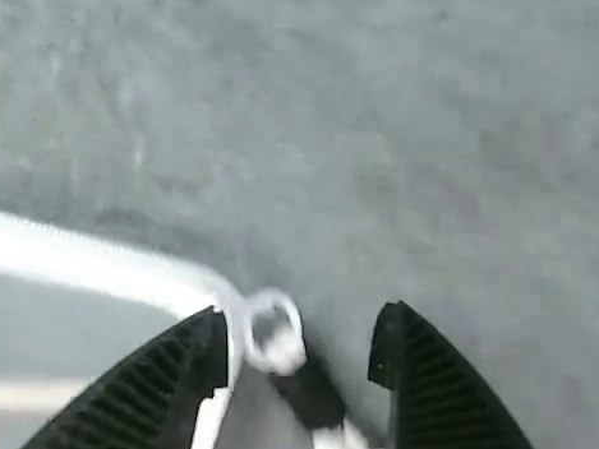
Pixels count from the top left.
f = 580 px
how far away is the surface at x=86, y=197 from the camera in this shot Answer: roughly 17.0 centimeters
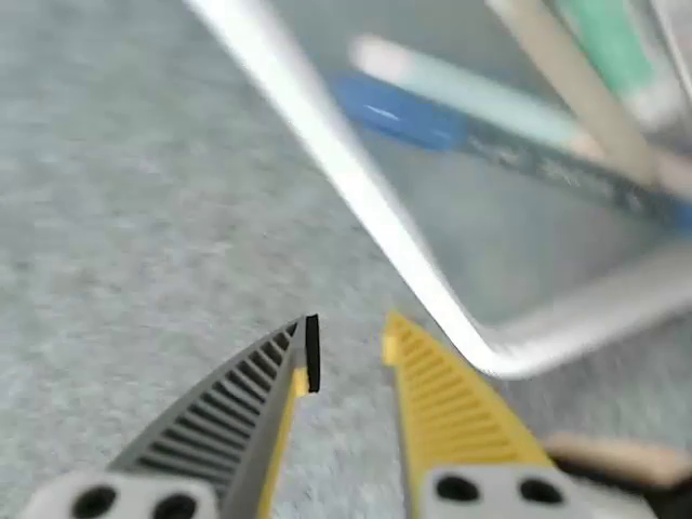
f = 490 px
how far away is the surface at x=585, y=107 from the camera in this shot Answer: roughly 16.4 centimeters
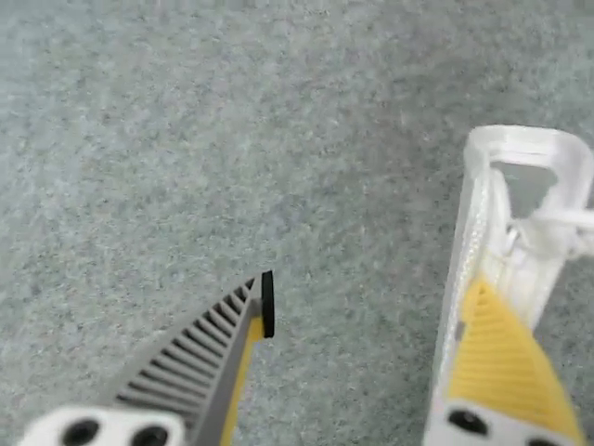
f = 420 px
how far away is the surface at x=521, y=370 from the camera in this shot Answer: roughly 9.0 centimeters
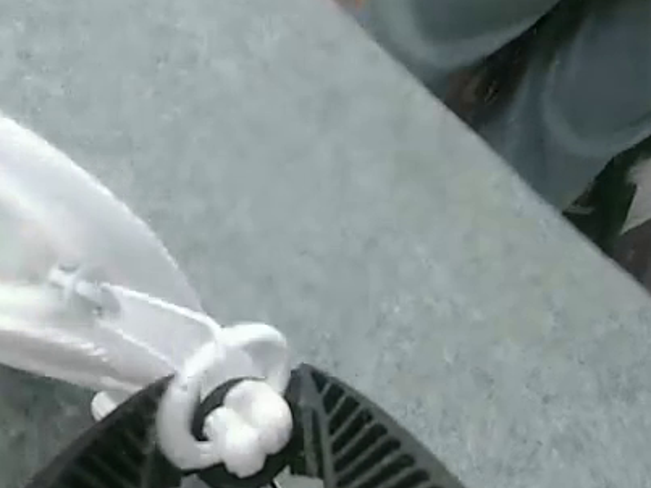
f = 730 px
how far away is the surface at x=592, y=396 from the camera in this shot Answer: roughly 45.2 centimeters
